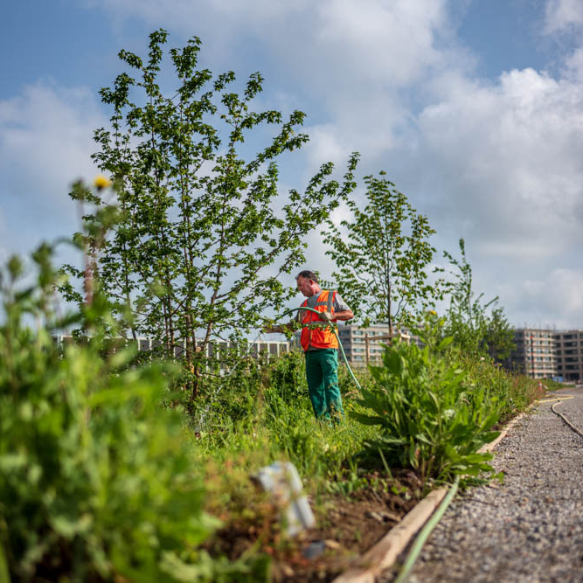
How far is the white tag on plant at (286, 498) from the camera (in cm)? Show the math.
Edges: (267, 465), (307, 529)
Physical size ~ 31.9 cm
Size in the image = sqrt((307 - 267)**2 + (529 - 465)**2) = 75 px
Focal length ~ 490 px
Depth = focal length * physical size / size in the image = 490 * 31.9 / 75 = 208.4 cm
